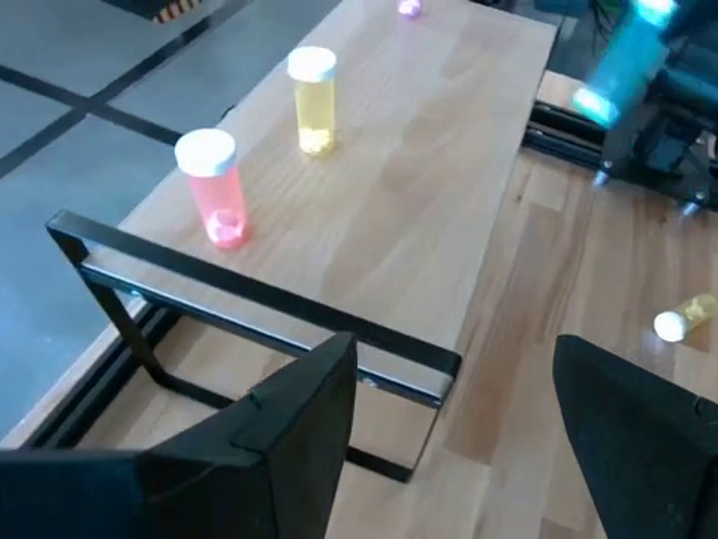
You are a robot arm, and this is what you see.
1. From the wrist camera's view, which side of the red bottle at pixel 214,186 faces toward the gripper: right or left?
Right
2. Cropping slivers off the image's lower edge, which object is lost sooner, the red bottle at pixel 214,186 or the yellow bottle at pixel 313,102?
The red bottle
